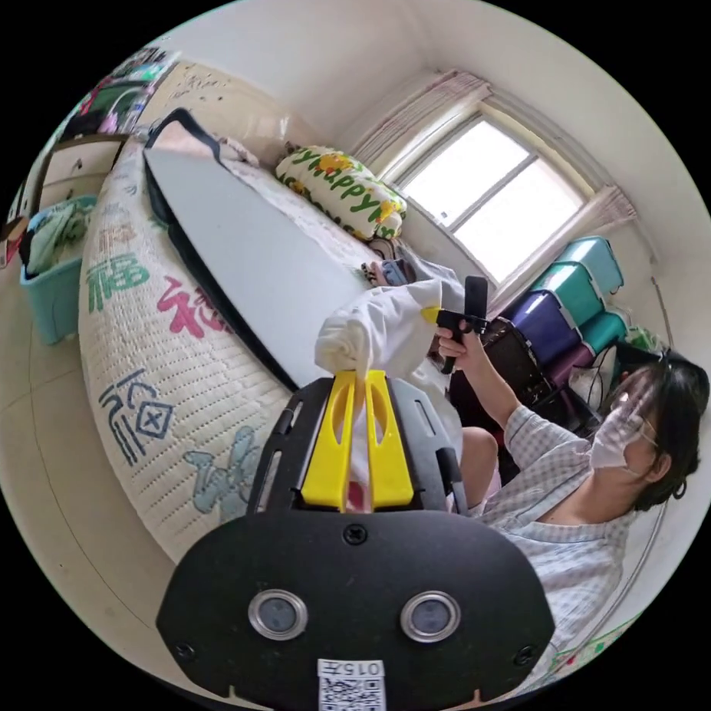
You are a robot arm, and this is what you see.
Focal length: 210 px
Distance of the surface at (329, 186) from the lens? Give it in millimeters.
I'd estimate 1220 mm.
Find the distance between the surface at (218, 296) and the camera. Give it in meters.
Approximately 0.235 m.
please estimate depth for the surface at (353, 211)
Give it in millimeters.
The depth is 1265 mm.
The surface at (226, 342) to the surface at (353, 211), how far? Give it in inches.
Approximately 56.1 in.
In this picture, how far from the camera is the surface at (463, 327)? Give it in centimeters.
That's 33.9 cm.
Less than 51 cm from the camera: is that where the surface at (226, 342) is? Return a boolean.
True
